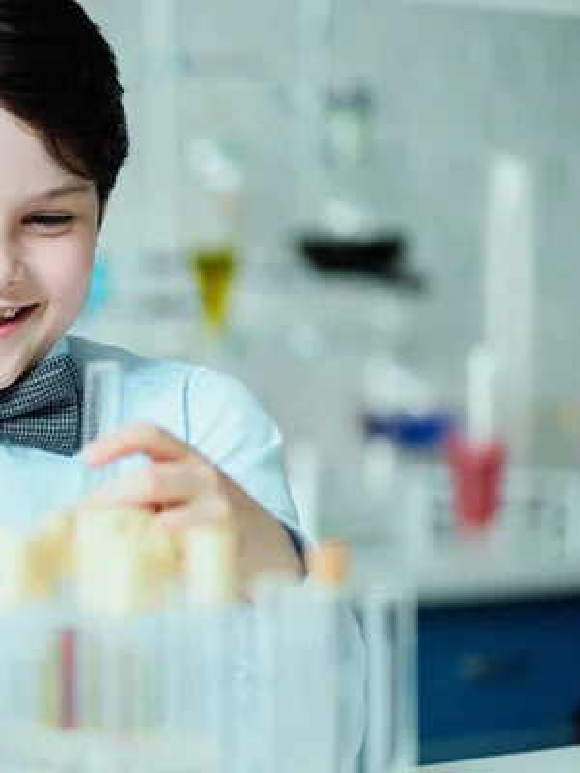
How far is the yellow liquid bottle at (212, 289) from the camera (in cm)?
281.7
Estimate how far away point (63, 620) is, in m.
0.991
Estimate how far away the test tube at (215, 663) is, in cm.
100.0
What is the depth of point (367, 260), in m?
3.693
